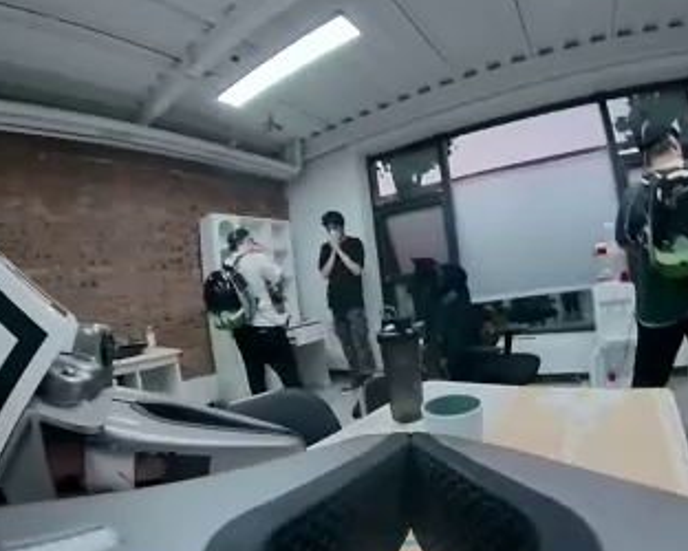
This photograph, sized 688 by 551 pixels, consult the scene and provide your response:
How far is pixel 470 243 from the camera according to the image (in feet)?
10.371

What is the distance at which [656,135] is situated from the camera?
1.023m

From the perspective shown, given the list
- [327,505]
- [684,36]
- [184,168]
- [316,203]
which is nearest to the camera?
[327,505]

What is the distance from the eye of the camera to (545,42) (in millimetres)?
2040

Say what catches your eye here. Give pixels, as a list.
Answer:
- cup [453,411]

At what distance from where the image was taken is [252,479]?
0.093 metres

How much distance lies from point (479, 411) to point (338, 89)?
3100 mm

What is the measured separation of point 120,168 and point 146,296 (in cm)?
114.3

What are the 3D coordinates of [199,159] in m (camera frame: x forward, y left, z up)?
(3.199, 1.467, 1.130)

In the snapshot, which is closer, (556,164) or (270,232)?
(556,164)

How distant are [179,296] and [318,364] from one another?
1.540 metres

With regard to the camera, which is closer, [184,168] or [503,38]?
[503,38]

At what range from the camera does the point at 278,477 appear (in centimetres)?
9.3

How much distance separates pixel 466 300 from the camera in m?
2.221

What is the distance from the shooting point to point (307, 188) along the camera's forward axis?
395.6 cm

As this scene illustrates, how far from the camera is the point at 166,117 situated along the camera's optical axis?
9.752 feet

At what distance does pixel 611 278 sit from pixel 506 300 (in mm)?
1148

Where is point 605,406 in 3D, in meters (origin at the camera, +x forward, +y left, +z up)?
(0.488, -0.483, -0.260)
